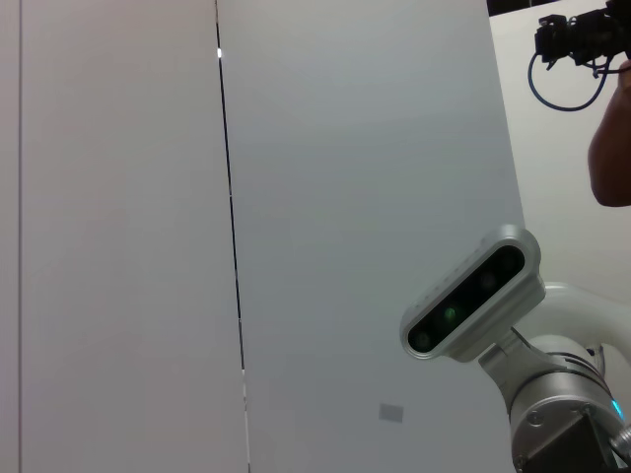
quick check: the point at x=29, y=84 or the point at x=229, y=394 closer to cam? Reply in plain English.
That would be the point at x=29, y=84.

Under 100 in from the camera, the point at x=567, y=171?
yes

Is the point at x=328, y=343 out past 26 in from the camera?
yes

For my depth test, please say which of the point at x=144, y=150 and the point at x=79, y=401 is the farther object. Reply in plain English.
The point at x=144, y=150 is the more distant one.

